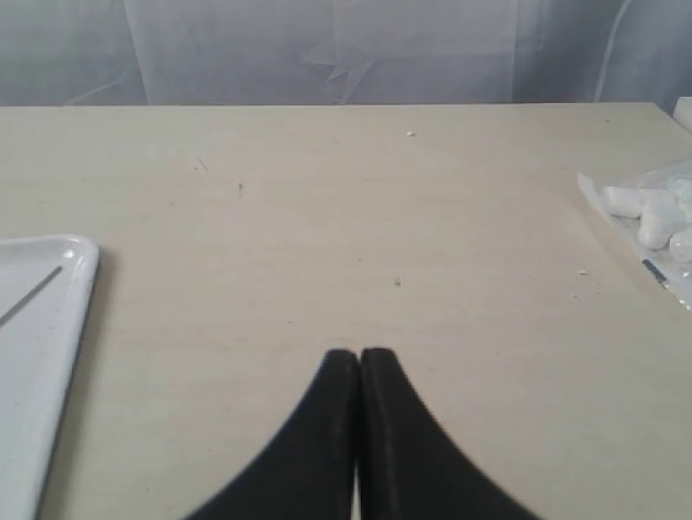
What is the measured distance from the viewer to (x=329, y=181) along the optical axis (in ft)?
1.740

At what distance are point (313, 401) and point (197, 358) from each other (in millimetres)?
281

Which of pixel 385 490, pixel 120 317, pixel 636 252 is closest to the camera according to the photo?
pixel 385 490

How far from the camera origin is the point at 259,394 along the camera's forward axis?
33.9 cm

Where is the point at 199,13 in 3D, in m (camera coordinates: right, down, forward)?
(-0.171, -0.288, 0.708)

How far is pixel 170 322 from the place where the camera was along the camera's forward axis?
387 mm

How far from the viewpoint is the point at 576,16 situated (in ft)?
2.236

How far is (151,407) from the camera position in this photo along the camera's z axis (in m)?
0.334

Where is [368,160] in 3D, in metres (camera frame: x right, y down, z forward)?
(0.021, -0.092, 0.562)

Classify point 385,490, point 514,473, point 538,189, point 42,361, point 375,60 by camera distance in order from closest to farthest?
1. point 385,490
2. point 514,473
3. point 42,361
4. point 538,189
5. point 375,60

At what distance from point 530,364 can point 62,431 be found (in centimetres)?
25.4

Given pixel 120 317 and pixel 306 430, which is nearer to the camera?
pixel 306 430

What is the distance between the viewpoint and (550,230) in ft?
1.525

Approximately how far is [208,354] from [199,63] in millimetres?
492

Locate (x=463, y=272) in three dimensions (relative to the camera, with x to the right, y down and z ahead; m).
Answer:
(0.082, 0.009, 0.424)

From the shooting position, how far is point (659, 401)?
333mm

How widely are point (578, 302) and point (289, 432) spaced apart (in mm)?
349

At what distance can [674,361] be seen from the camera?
356 millimetres

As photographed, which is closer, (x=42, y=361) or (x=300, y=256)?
(x=42, y=361)

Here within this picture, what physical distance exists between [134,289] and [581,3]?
570 mm

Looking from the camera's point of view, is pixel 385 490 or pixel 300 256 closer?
pixel 385 490

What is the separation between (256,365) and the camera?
0.356m

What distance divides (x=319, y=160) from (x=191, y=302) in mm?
214
